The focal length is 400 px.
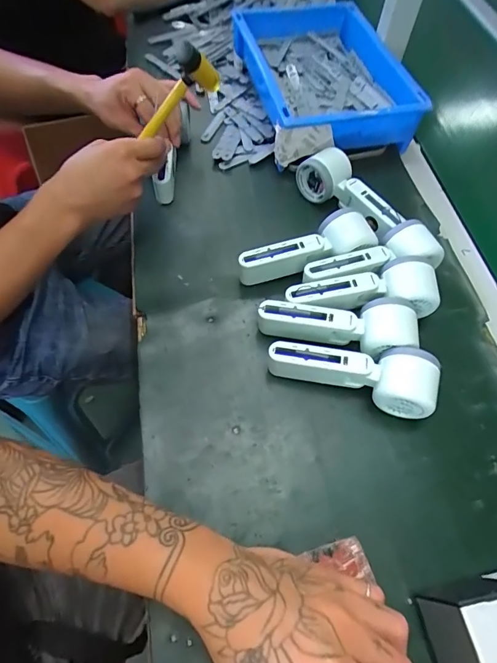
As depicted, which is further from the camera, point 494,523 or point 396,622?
point 494,523

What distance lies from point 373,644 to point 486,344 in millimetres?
340

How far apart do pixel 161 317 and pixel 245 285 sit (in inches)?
4.24

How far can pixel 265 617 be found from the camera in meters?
0.250

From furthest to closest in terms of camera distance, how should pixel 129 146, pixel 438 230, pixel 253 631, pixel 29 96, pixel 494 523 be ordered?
1. pixel 29 96
2. pixel 438 230
3. pixel 129 146
4. pixel 494 523
5. pixel 253 631

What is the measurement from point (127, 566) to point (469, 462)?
327 mm

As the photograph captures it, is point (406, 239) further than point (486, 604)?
Yes

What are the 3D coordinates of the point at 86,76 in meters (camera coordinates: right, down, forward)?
(-0.235, -0.370, 0.583)

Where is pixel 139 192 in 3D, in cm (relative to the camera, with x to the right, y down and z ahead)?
(-12.7, -16.1, 46.6)

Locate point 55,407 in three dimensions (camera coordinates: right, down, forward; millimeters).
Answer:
(-353, 139, 733)

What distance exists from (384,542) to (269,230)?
416 mm

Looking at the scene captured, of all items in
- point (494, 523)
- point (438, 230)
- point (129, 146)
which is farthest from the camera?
point (438, 230)

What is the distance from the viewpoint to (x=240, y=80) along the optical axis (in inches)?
27.27

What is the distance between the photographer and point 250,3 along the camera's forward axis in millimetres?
864

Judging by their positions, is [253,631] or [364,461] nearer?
[253,631]

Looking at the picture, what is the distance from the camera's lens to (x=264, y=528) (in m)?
0.366

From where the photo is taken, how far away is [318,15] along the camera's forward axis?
28.43 inches

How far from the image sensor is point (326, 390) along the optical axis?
430mm

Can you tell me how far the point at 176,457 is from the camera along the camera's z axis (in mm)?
395

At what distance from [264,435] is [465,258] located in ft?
1.182

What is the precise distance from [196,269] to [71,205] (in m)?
0.156

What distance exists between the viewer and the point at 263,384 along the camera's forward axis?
0.434 meters

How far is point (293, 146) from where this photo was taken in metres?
0.560
